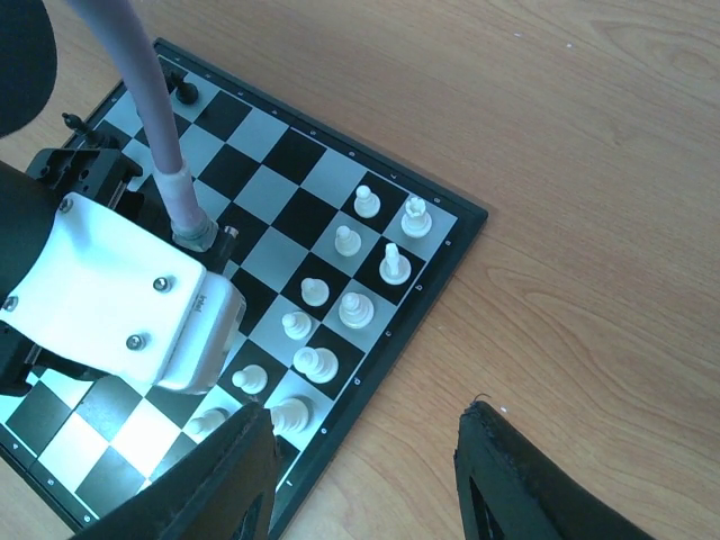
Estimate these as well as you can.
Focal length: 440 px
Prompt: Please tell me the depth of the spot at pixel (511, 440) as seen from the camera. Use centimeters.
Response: 7.3 cm

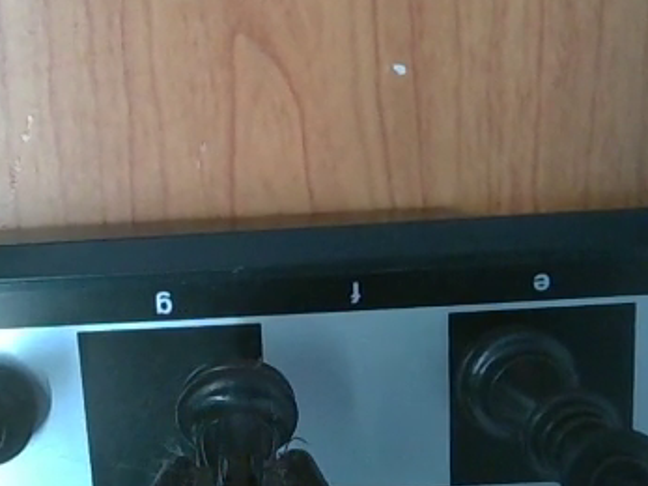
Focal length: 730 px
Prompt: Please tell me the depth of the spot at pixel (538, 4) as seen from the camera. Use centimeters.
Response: 13.7 cm

